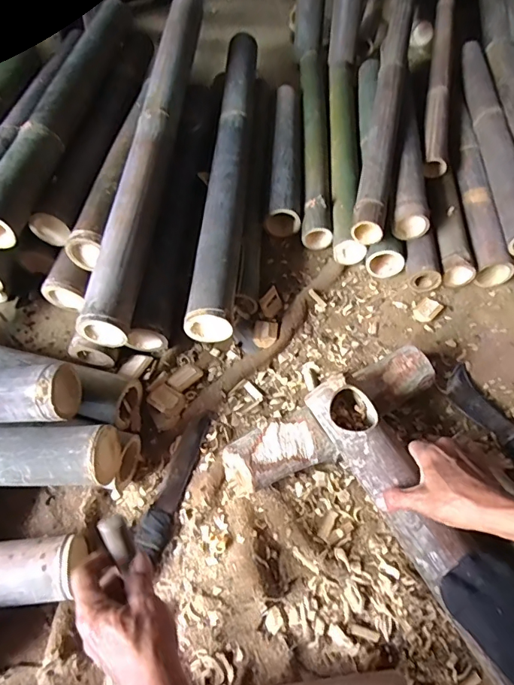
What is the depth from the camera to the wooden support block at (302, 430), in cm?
65.1
